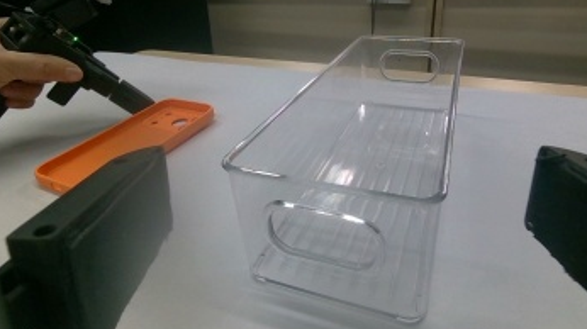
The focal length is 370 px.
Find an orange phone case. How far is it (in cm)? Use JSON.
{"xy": [165, 124], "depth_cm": 37.5}
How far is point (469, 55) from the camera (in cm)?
147.8
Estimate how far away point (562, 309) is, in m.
0.175
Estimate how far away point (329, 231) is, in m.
0.191
